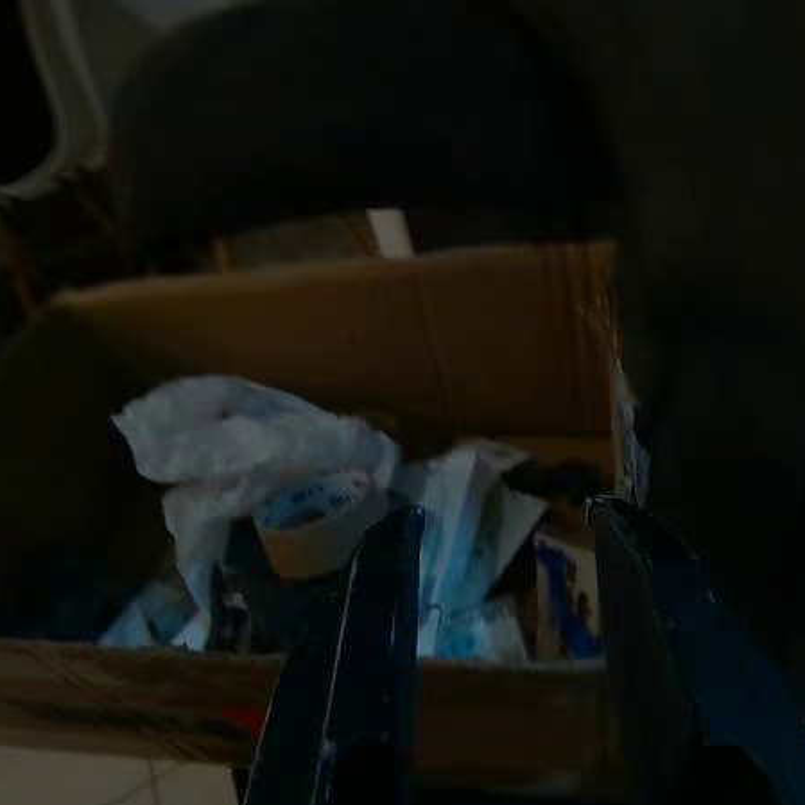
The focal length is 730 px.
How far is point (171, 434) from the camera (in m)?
0.488
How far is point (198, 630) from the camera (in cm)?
47.9
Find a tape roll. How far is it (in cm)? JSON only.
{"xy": [311, 524], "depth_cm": 40.9}
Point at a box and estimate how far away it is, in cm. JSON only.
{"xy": [470, 341], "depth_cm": 52.7}
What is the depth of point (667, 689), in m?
0.072
